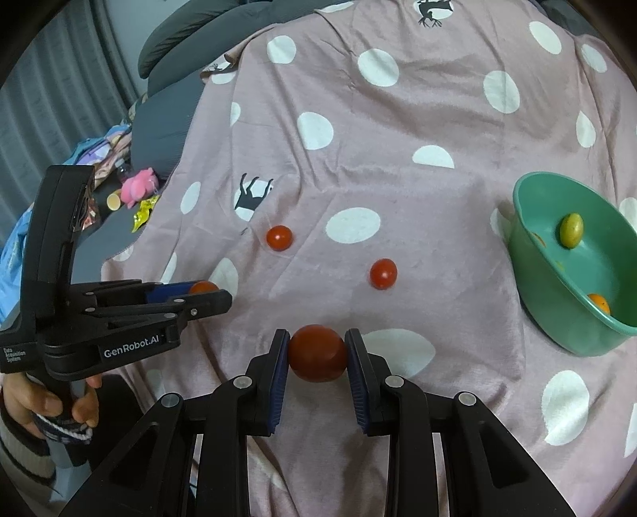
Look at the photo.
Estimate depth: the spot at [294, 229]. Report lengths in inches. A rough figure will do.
12in.

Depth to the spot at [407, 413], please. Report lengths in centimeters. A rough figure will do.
6cm.

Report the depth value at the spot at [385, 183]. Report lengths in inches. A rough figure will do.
13in.

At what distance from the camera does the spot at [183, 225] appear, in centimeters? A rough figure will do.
40cm.

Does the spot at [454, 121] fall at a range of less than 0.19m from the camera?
No.

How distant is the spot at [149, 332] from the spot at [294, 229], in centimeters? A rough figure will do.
24cm.

